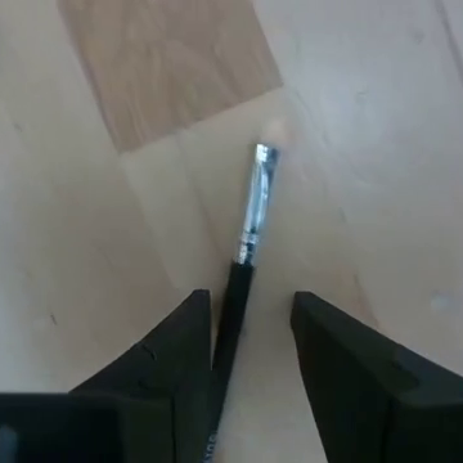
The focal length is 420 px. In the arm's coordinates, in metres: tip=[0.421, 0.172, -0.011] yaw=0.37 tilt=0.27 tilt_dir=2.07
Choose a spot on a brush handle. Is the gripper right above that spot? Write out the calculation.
Brush handle: pixel (245, 245)
Going straight down, the gripper lands at: (254, 305)
Offset right in the picture: about -0.004 m
Offset up in the picture: about 0.015 m
Picture right, in the arm's axes = (cos(yaw), sin(yaw)) = (cos(0.37), sin(0.37)) = (0.932, 0.362)
Picture up, in the arm's axes = (-sin(yaw), cos(yaw)) = (-0.362, 0.932)
Move = offset right * picture right + offset up * picture up = -0.004 * (0.932, 0.362) + 0.015 * (-0.362, 0.932) = (-0.009, 0.013) m
Goal = tip + move = (0.421, 0.172) + (-0.009, 0.013) = (0.412, 0.185) m
Distance to move = sqrt((-0.009)^2 + 0.013^2) = 0.016 m
Lined up (within 0.02 m)? 0.016 < 0.02, so yes
